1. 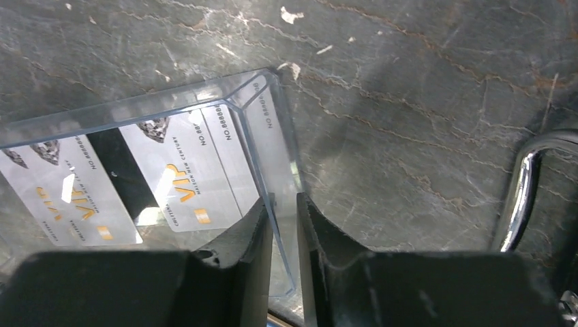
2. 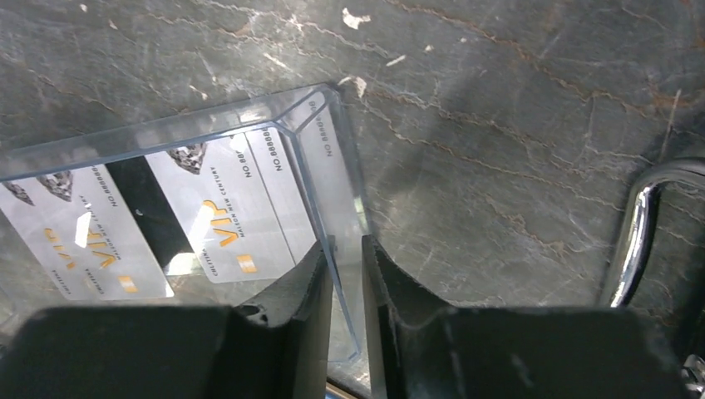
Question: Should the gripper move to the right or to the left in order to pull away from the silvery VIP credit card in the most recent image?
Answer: right

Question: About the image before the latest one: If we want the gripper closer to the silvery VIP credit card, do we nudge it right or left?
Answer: left

